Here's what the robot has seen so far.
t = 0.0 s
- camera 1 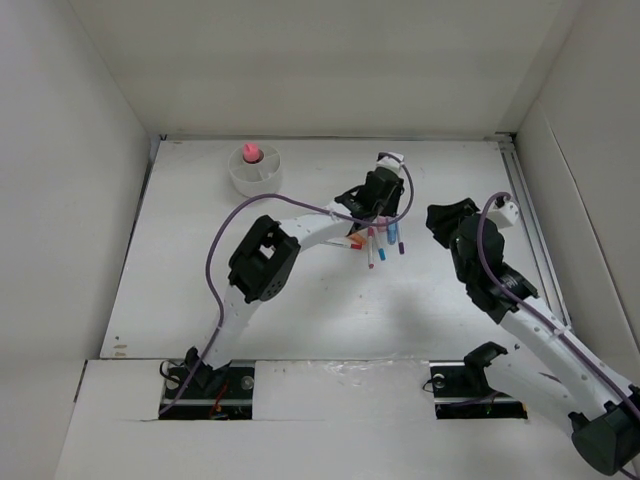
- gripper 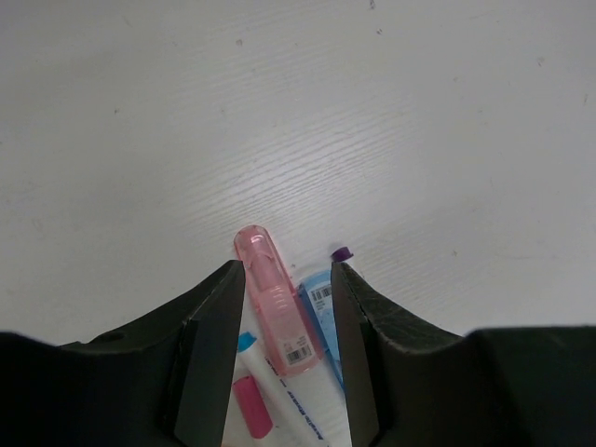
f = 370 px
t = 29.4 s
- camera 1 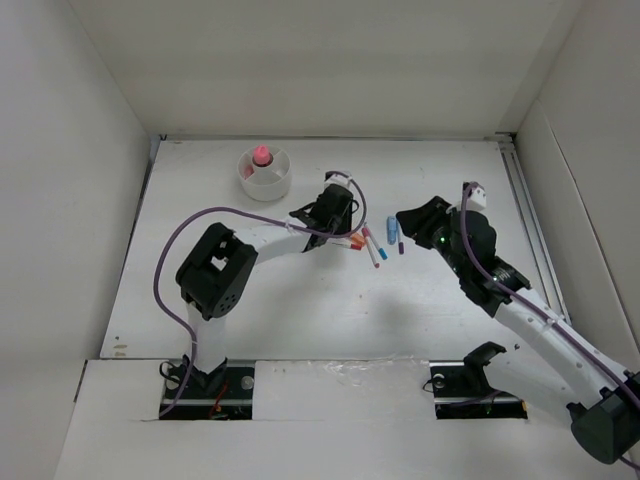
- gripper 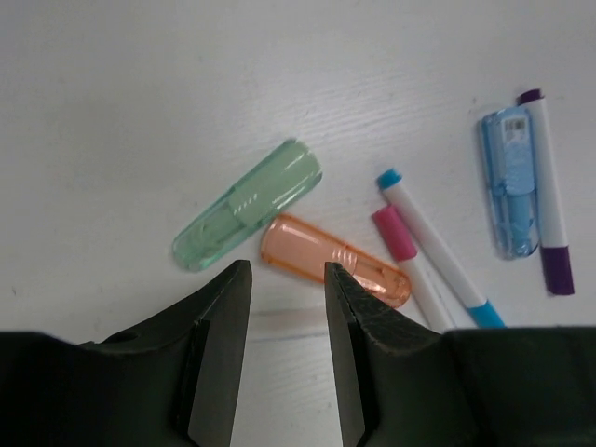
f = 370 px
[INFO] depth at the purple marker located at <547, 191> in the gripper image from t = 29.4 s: 21.2 cm
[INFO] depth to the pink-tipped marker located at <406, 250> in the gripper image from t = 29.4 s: 19.9 cm
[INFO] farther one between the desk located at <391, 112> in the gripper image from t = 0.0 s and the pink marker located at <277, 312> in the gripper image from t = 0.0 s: The desk
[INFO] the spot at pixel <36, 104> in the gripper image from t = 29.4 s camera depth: 17.5 cm
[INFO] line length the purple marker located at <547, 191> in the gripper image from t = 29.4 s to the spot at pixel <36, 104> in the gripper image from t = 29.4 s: 27.8 cm
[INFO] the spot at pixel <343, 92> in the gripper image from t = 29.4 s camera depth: 19.8 cm
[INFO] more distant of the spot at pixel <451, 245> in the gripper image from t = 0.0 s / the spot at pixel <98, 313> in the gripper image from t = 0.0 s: The spot at pixel <451, 245> in the gripper image from t = 0.0 s
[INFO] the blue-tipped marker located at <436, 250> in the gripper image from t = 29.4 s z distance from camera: 20.5 cm
